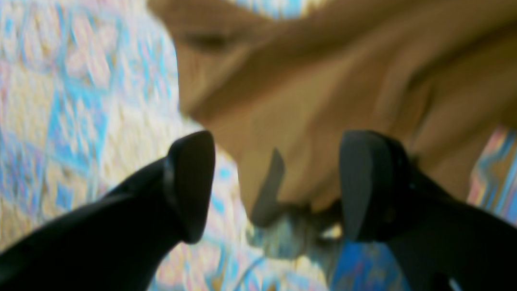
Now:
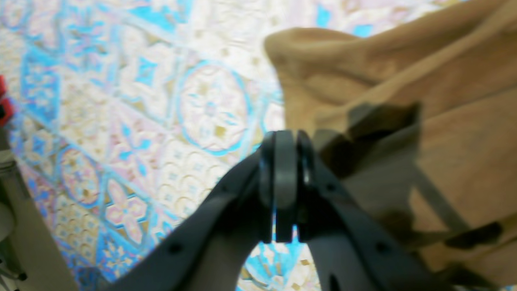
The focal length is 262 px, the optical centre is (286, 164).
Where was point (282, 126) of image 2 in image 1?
[181, 246]
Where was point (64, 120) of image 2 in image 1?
out of view
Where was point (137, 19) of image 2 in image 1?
[64, 155]
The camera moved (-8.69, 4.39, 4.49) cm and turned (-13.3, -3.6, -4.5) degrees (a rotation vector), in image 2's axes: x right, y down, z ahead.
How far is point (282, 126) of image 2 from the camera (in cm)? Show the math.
In image 1: (181, 246)
Lens distortion: small
Corrected for the turn = (181, 246) rotated by (13.3, 3.6, 4.5) degrees = (200, 174)
Disparity in x = 200 − 282 = -82 px
Pixels from centre = 200 − 286 = -86 px
Depth = (focal length × move right − pixels from centre × move ahead) ÷ disparity = (262 × (-8.69) − (-86) × 4.49) ÷ (-82) = (-2276.78 − (-386.14)) ÷ (-82) = -1890.64 ÷ (-82) = 23.1 cm
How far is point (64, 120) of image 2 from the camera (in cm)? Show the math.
In image 1: out of view, so can't triangulate
Depth ≈ 34.5 cm
